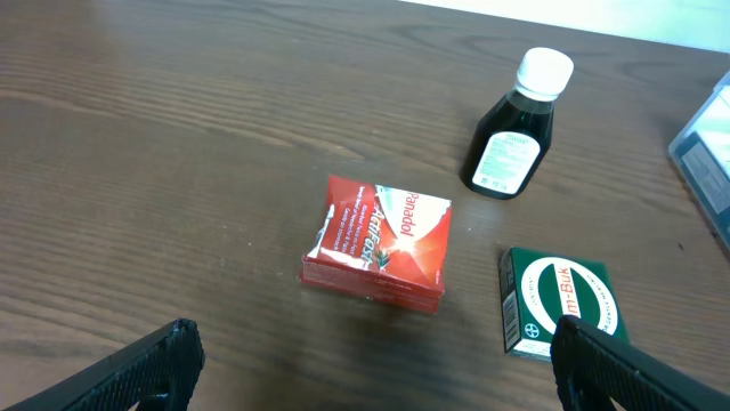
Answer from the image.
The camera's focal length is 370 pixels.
Input: To reach the barcode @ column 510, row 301, what x, y, z offset in centimetres should be added to the fingertip position? Axes are the camera's: x right, y down, z forward.
Output: [8.7, 2.4, 12.9]
